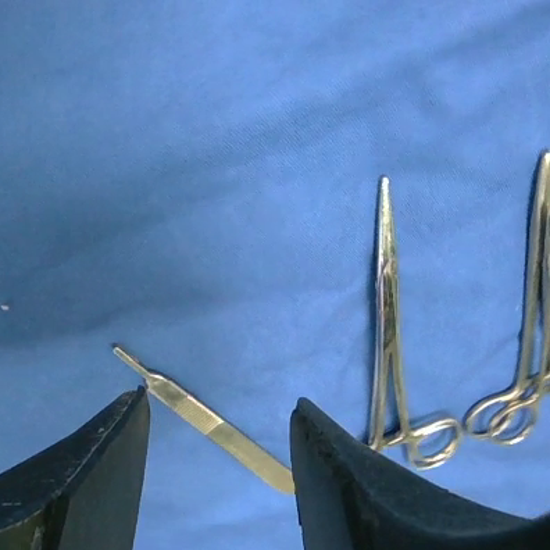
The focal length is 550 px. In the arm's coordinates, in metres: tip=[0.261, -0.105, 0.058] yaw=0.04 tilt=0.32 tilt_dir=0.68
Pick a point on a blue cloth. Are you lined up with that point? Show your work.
Blue cloth: at (34, 184)
Spot straight below the gripper: (188, 322)
Error right in the picture: about -0.038 m
Error up in the picture: about 0.053 m
Picture right, in the arm's axes = (cos(yaw), sin(yaw)) = (cos(0.04), sin(0.04)) = (0.999, 0.040)
Picture up, in the arm's axes = (-sin(yaw), cos(yaw)) = (-0.040, 0.999)
Move = error right * picture right + error up * picture up = -0.038 * (0.999, 0.040) + 0.053 * (-0.040, 0.999) = (-0.040, 0.051) m
Goal = tip + move = (0.261, -0.105) + (-0.040, 0.051) = (0.221, -0.054) m
Distance to move = sqrt((-0.040)^2 + 0.051^2) = 0.065 m
Lined up (within 0.02 m)? 0.065 >= 0.02, so no
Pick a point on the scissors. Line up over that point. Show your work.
Scissors: at (442, 431)
Spot straight below the gripper: (188, 322)
Error right in the picture: about 0.114 m
Error up in the picture: about -0.082 m
Picture right, in the arm's axes = (cos(yaw), sin(yaw)) = (cos(0.04), sin(0.04)) = (0.999, 0.040)
Picture up, in the arm's axes = (-sin(yaw), cos(yaw)) = (-0.040, 0.999)
Move = error right * picture right + error up * picture up = 0.114 * (0.999, 0.040) + (-0.082) * (-0.040, 0.999) = (0.117, -0.077) m
Goal = tip + move = (0.261, -0.105) + (0.117, -0.077) = (0.378, -0.182) m
Distance to move = sqrt(0.117^2 + (-0.077)^2) = 0.140 m
Lined up already (within 0.02 m)? 0.140 >= 0.02, so no
